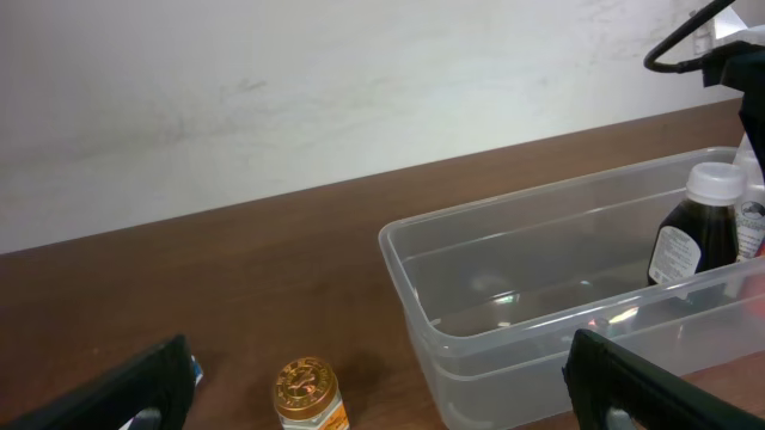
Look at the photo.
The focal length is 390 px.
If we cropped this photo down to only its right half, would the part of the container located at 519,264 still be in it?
yes
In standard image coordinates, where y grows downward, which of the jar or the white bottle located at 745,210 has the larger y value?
the jar
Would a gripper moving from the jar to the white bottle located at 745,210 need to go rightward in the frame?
yes
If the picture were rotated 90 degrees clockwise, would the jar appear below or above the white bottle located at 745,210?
above
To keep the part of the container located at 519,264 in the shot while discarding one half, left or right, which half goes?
left
